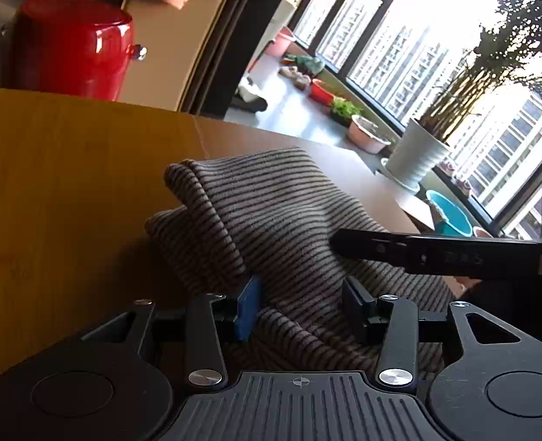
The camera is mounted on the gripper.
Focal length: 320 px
Between pixel (x=34, y=127) and pixel (x=284, y=248), the nearer to the camera turns out to be pixel (x=284, y=248).
The estimated depth of pixel (x=478, y=81) from the camera is 146 centimetres.
Pixel (x=478, y=81) and pixel (x=34, y=127) are 201 centimetres apart.
Between pixel (x=340, y=83) and pixel (x=250, y=85), the lens is nearest to pixel (x=250, y=85).
In camera coordinates, pixel (x=471, y=12) has a depth of 165 centimetres.
The distance from the camera to pixel (x=355, y=97) is 259 centimetres.
